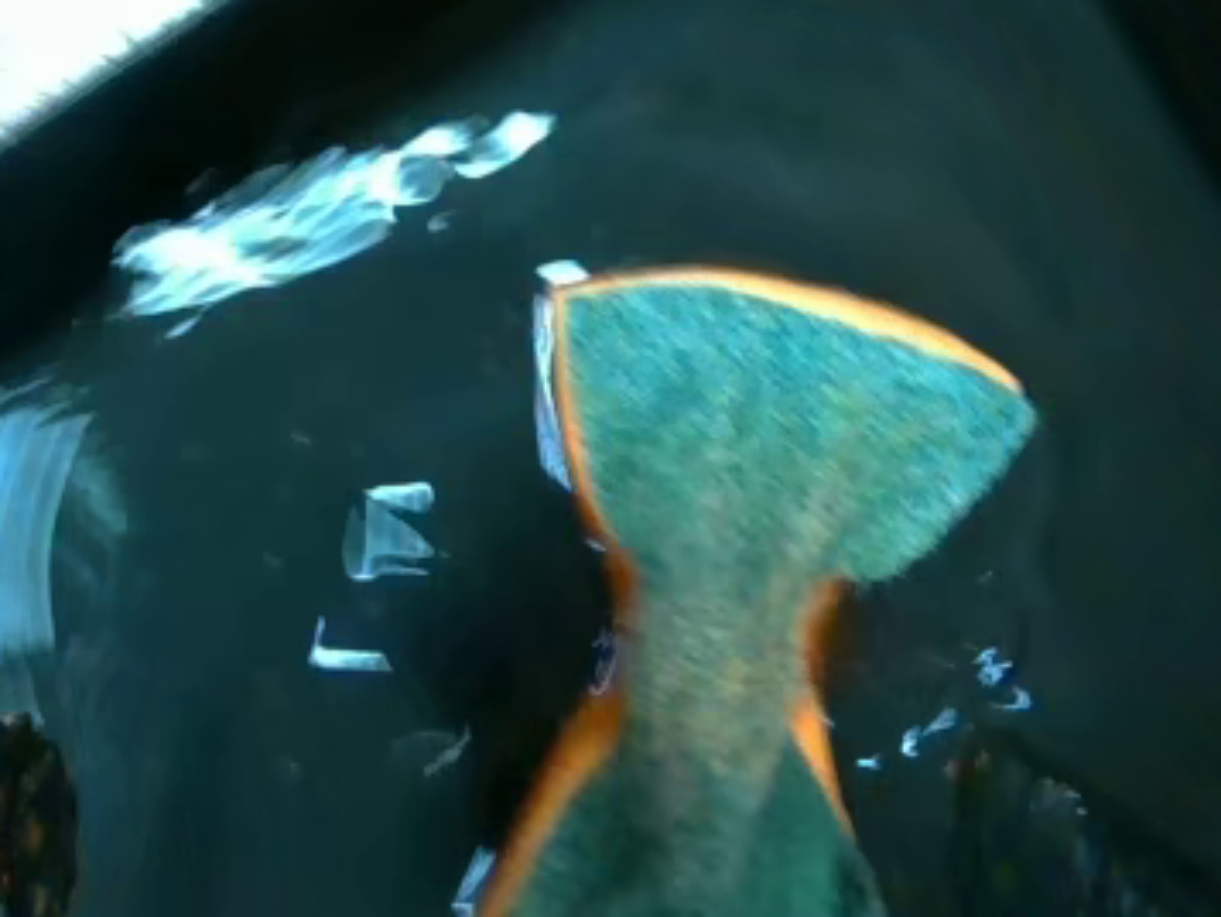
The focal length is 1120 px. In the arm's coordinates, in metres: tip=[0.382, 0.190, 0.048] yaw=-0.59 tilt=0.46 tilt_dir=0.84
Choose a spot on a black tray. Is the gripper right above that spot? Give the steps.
Black tray: pixel (1031, 56)
Where the gripper would land: (472, 643)
Error right in the picture ≈ 0.078 m
Error up in the picture ≈ 0.083 m
Picture right, in the arm's axes = (cos(yaw), sin(yaw)) = (cos(-0.59), sin(-0.59)) = (0.831, -0.556)
Picture up, in the arm's axes = (-sin(yaw), cos(yaw)) = (0.556, 0.831)
Move = error right × picture right + error up × picture up = 0.078 × (0.831, -0.556) + 0.083 × (0.556, 0.831) = (0.111, 0.026) m
Goal = tip + move = (0.382, 0.190) + (0.111, 0.026) = (0.493, 0.216) m
Length of the move = √(0.111² + 0.026²) = 0.114 m
Lined up (within 0.02 m)? 0.114 ≥ 0.02, so no
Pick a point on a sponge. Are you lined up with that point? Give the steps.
Sponge: pixel (795, 429)
Where the gripper would land: (472, 643)
Error right in the picture ≈ 0.035 m
Error up in the picture ≈ 0.031 m
Picture right, in the arm's axes = (cos(yaw), sin(yaw)) = (cos(-0.59), sin(-0.59)) = (0.831, -0.556)
Picture up, in the arm's axes = (-sin(yaw), cos(yaw)) = (0.556, 0.831)
Move = error right × picture right + error up × picture up = 0.035 × (0.831, -0.556) + 0.031 × (0.556, 0.831) = (0.046, 0.006) m
Goal = tip + move = (0.382, 0.190) + (0.046, 0.006) = (0.428, 0.196) m
Length of the move = √(0.046² + 0.006²) = 0.046 m
Lined up (within 0.02 m)? 0.046 ≥ 0.02, so no
